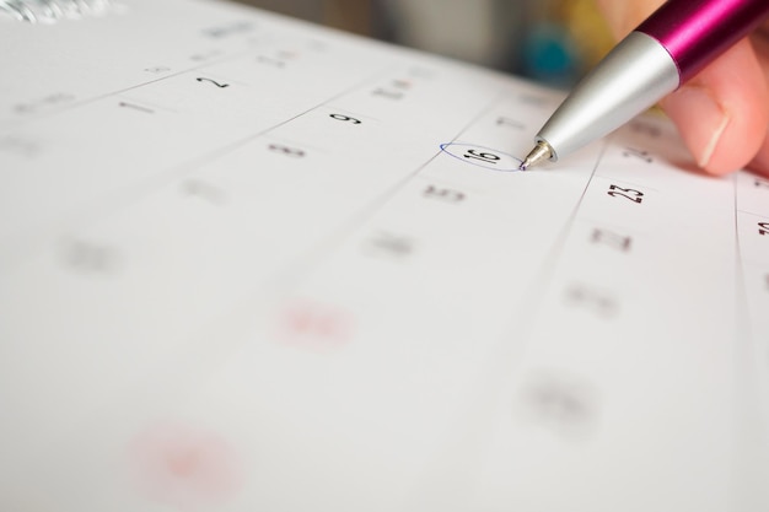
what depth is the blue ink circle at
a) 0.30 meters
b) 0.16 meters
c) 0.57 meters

b

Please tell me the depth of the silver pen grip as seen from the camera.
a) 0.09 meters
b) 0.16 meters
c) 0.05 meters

b

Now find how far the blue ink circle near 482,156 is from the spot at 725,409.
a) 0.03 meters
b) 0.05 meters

b

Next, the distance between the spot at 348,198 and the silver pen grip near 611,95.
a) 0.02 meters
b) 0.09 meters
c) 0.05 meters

c

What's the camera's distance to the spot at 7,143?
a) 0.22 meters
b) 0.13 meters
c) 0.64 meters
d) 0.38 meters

b

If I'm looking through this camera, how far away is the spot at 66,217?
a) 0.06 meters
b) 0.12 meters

b

